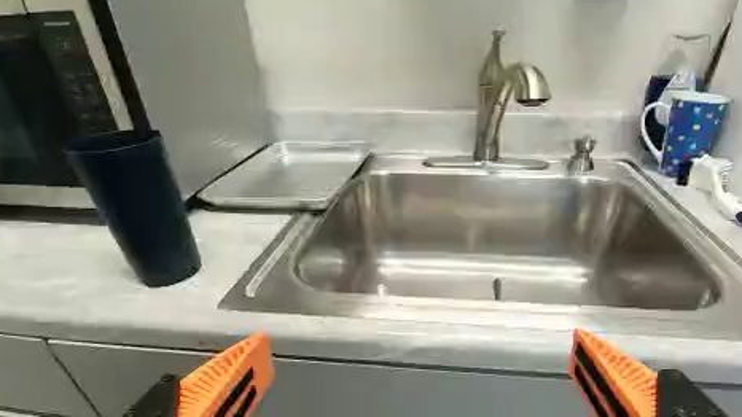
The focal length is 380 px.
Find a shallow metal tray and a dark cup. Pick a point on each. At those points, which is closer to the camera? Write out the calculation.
Shallow metal tray: at (285, 175), depth ≈ 76.3 cm
Dark cup: at (137, 206), depth ≈ 40.2 cm
Depths: 40.2 < 76.3
Closer: dark cup
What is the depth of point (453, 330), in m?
0.39
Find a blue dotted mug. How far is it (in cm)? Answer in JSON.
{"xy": [695, 124], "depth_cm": 67.5}
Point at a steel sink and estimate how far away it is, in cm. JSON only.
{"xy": [507, 239], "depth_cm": 81.9}
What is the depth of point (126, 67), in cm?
47.2
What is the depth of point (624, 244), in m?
0.71
